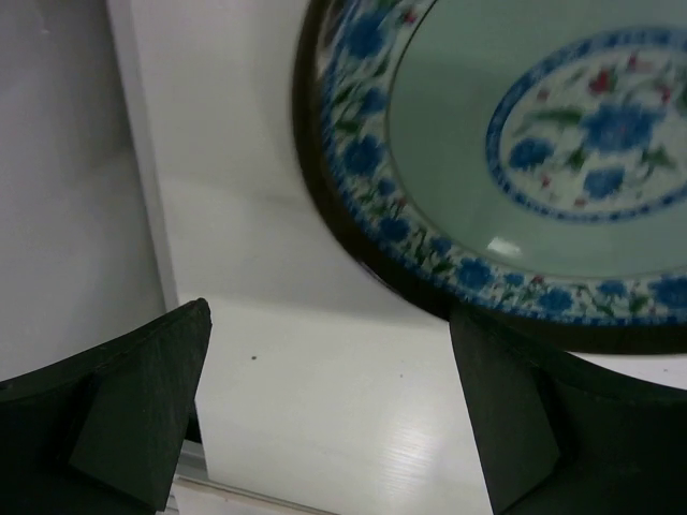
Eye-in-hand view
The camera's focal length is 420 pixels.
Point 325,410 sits 0.226 meters from the camera.
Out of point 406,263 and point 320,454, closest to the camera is point 406,263.
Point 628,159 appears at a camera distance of 0.114 meters.
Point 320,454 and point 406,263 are 0.169 meters apart.
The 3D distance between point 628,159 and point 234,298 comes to 0.151 meters.
